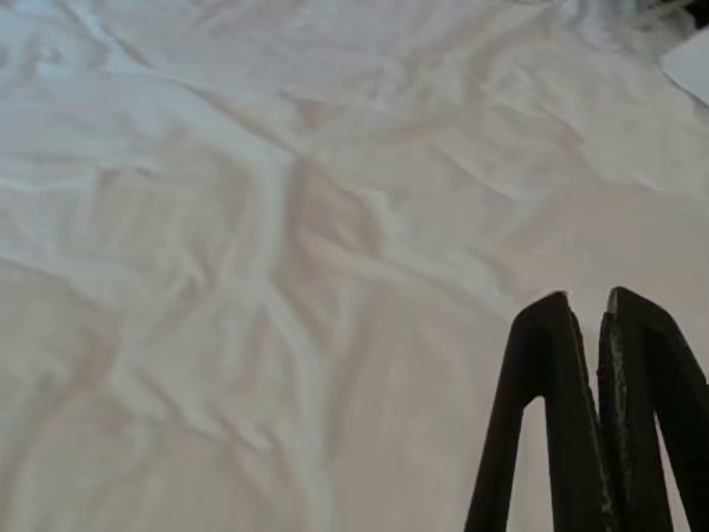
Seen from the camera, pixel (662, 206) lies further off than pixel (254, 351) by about one hundred two millimetres.
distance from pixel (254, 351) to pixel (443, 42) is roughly four hundred seventy-six millimetres
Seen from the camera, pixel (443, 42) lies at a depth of nine hundred thirty-three millimetres.
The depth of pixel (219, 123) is eight hundred nineteen millimetres.
